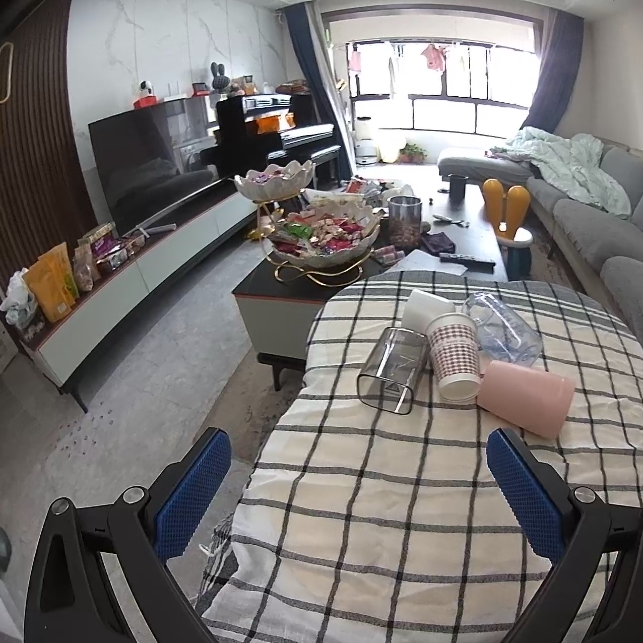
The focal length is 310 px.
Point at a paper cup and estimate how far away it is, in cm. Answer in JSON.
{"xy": [450, 333], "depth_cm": 36.4}
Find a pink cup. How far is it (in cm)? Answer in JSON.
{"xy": [534, 399], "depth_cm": 28.9}
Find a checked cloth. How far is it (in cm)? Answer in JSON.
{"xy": [372, 533], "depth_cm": 25.3}
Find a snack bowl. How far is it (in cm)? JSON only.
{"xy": [287, 180], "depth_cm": 59.1}
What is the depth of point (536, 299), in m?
0.505
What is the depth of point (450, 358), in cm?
34.8
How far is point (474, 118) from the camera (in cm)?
339.7
